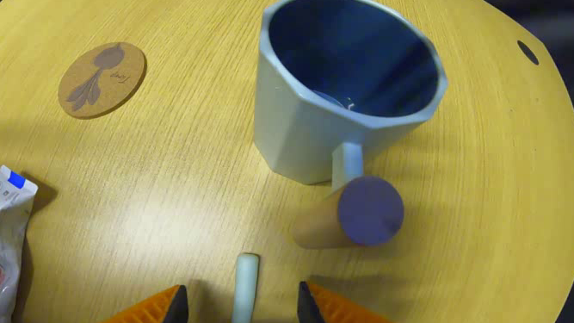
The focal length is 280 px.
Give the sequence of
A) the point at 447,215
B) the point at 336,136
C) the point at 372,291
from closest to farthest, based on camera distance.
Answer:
the point at 336,136 → the point at 372,291 → the point at 447,215

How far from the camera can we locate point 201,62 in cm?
18.7

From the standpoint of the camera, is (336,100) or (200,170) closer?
(200,170)

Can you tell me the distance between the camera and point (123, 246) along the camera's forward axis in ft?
0.448

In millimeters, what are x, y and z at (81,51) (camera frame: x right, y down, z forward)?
(-178, -119, 179)

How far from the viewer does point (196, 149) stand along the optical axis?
16.4 cm

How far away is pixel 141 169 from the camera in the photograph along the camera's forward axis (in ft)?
0.507

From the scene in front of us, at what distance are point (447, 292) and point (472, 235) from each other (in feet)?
0.164

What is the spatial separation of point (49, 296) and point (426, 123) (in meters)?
0.310

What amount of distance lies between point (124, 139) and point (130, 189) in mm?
40

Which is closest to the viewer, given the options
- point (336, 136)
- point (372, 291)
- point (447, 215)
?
point (336, 136)

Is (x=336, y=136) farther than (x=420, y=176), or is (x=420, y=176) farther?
(x=420, y=176)

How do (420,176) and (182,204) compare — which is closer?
(182,204)

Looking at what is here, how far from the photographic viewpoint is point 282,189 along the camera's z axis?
0.532 feet

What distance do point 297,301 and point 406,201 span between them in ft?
0.324

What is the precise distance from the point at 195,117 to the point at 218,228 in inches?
3.23

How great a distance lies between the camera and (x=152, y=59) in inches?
7.22

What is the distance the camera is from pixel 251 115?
17.7 centimetres

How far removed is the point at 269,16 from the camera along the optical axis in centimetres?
8.8

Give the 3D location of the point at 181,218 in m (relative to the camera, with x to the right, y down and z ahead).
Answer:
(-0.061, 0.037, 0.148)

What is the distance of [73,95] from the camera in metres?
0.162

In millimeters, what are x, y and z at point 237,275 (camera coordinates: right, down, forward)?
(-26, 71, 138)

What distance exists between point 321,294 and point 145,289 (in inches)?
4.00
